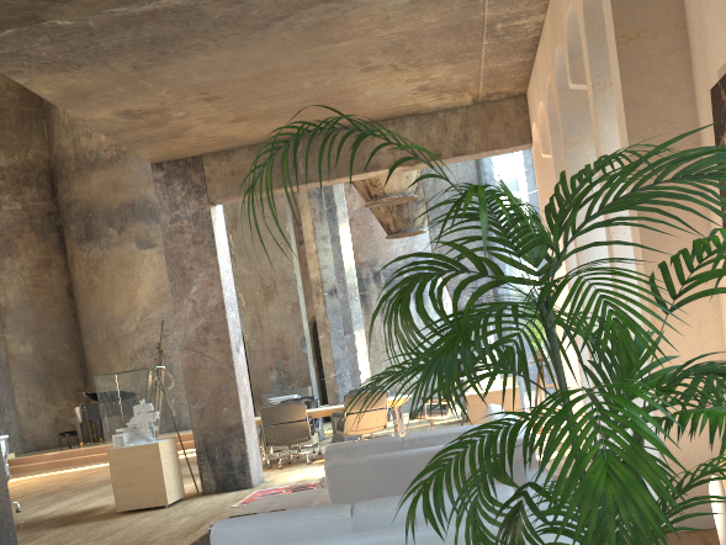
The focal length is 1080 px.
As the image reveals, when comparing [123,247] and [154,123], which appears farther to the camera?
[123,247]

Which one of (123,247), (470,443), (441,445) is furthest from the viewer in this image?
(123,247)

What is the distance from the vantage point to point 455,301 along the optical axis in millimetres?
2751

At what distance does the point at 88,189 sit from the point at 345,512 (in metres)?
24.3

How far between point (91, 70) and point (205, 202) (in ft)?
12.3

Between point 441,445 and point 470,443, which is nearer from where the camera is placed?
point 470,443

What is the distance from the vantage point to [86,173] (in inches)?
1061

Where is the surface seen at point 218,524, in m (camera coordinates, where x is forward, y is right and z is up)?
(3.82, -0.52, -0.90)

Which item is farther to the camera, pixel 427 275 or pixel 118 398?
pixel 118 398

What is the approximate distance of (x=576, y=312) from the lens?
2447mm

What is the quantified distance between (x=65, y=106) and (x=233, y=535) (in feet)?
22.5

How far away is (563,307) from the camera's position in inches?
97.2

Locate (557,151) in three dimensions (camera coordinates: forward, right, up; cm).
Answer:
(1040, 178, 108)

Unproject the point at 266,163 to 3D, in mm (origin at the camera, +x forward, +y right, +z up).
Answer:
(2756, -240, 264)

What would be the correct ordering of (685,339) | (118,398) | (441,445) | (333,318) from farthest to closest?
(118,398), (333,318), (441,445), (685,339)

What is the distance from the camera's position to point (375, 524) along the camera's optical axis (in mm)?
3734

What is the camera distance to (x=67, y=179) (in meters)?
27.4

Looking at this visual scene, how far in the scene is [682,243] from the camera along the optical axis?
6.25 meters

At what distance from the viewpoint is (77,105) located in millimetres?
9842

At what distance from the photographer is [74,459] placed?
77.6 ft

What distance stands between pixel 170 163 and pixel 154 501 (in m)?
3.88

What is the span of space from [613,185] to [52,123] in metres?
26.8

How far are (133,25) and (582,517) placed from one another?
6647 mm
